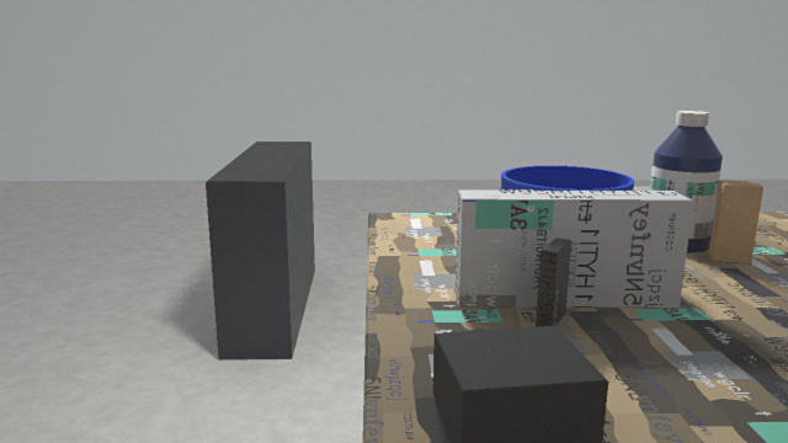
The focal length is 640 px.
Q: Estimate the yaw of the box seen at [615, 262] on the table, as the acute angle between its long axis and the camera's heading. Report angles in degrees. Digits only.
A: 90
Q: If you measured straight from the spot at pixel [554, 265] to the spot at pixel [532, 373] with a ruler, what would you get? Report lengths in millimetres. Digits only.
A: 144
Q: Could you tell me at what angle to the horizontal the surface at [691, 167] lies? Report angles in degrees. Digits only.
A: 90
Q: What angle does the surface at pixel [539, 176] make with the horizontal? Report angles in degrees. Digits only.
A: 89
